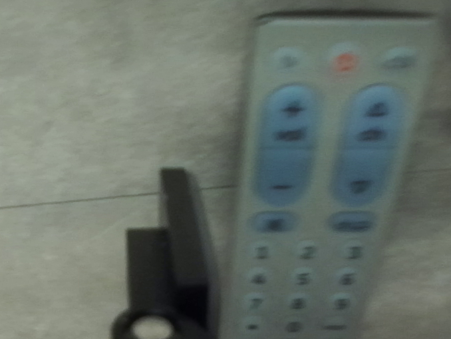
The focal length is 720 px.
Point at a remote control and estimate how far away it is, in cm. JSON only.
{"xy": [342, 65], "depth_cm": 18.3}
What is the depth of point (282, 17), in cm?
17.9
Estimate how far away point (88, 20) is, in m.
0.20
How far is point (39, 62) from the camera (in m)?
0.21
